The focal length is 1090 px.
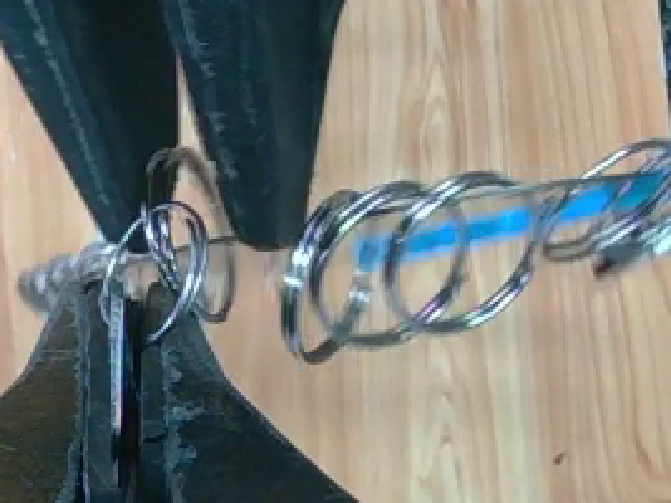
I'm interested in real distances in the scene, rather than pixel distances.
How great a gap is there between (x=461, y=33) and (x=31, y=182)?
0.183 meters

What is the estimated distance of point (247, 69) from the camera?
0.109 metres

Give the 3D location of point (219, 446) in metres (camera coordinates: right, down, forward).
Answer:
(-0.010, 0.016, 0.091)

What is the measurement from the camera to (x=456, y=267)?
385 mm

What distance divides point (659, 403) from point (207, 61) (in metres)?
0.300

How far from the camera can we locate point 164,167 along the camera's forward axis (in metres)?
0.132

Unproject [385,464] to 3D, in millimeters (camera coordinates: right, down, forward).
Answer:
(16, 75, 403)

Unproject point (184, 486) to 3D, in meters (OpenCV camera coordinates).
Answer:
(-0.012, 0.018, 0.083)

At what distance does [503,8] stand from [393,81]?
0.045 m

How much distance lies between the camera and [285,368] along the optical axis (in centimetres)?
41.2

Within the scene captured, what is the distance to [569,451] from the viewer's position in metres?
0.386

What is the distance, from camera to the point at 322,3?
128mm

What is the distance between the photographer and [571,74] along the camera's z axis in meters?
0.378

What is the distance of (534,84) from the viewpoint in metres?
0.382

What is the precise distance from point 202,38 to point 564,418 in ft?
0.992

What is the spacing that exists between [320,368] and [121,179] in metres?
0.290

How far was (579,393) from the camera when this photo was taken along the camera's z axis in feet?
1.259
